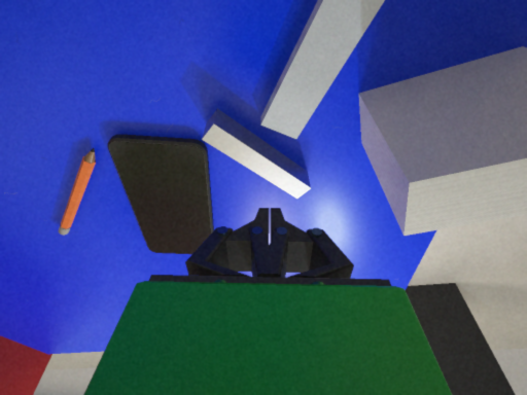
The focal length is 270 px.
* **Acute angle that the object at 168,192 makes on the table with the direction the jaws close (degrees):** 85 deg
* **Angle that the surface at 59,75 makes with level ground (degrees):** 0 deg
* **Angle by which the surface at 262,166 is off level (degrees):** 0 deg
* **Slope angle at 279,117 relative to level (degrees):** 0 deg
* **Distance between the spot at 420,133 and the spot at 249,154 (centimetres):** 10 centimetres
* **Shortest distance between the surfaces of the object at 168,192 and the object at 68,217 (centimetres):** 1 centimetre
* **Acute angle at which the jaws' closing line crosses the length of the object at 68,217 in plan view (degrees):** 53 deg
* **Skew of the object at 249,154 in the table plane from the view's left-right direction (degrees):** 40 deg
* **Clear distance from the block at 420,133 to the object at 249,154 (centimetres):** 5 centimetres
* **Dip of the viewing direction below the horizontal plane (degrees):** 44 deg
